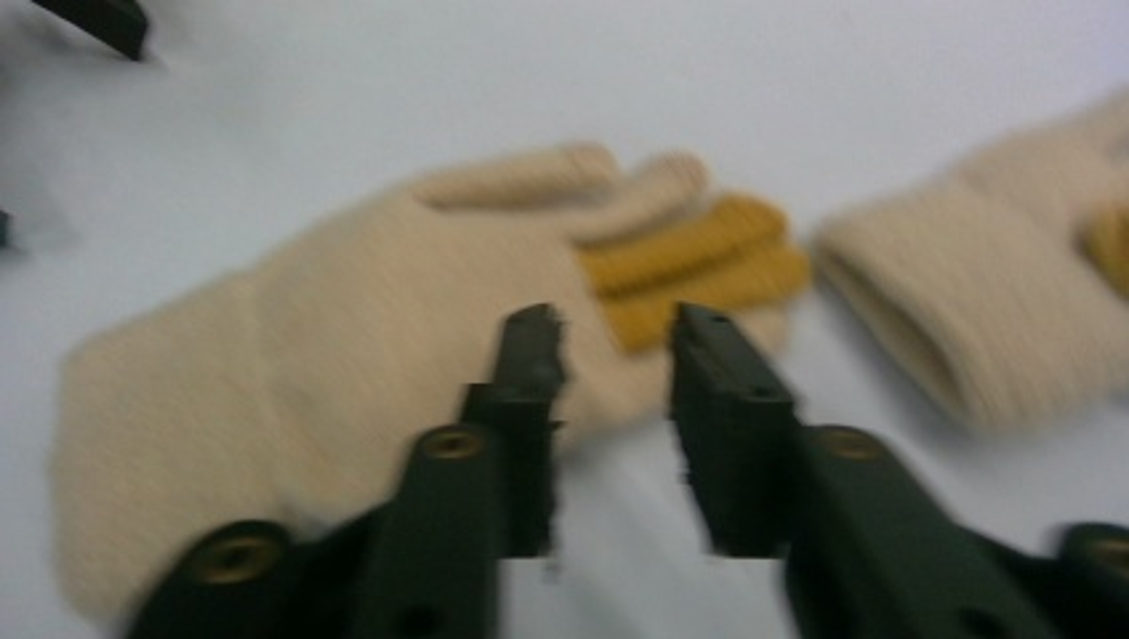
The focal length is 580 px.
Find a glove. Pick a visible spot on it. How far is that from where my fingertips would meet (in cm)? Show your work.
Where the fingertips would meet: pixel (609, 352), depth ≈ 11.2 cm
Glove: pixel (248, 403), depth ≈ 13.7 cm
Ahead = object depth - fingertip depth = 13.7 - 11.2 = 2.5 cm
Right of the fingertips ≈ -8.4 cm
Down from the fingertips ≈ 1.4 cm
Straight-line distance = sqrt(ahead^2 + right^2 + down^2) = sqrt(2.5^2 + (-8.4)^2 + 1.4^2) = 8.9 cm
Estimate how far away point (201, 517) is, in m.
0.116
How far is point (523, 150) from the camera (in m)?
0.204
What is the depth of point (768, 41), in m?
0.234
